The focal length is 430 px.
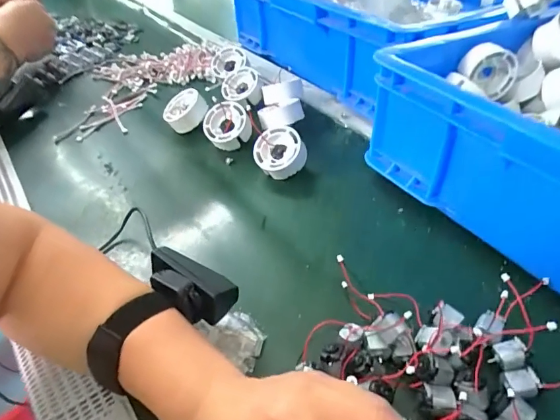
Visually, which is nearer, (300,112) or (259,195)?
(259,195)

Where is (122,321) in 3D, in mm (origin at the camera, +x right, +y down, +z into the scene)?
(-105, 74, 286)

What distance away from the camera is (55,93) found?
2.172 ft

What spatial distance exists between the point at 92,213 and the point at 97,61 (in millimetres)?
326

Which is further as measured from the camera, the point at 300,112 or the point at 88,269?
the point at 300,112

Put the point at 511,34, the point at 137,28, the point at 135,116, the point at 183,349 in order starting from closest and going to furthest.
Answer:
1. the point at 183,349
2. the point at 511,34
3. the point at 135,116
4. the point at 137,28

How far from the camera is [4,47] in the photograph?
0.58 meters

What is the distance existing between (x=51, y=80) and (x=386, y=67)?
0.53 metres

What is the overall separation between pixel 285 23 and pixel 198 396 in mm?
561

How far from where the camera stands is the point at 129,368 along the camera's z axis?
27.1cm

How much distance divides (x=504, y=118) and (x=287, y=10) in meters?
0.40

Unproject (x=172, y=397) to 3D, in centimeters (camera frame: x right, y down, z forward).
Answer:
(-6.4, 11.1, 25.5)

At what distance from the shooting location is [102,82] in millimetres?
675

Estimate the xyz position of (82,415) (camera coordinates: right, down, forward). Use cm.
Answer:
(-13.9, 14.4, 30.3)

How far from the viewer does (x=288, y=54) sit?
72.1 centimetres

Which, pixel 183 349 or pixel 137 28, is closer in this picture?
pixel 183 349

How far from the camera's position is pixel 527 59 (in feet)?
1.56

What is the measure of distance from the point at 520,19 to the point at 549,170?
28.5 cm

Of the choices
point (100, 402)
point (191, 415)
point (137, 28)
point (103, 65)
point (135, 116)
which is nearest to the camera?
point (191, 415)

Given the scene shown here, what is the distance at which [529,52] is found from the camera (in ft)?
1.57

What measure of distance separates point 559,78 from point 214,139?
1.248 feet

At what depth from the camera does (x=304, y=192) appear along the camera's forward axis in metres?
0.48

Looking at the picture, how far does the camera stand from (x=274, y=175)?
49.0cm
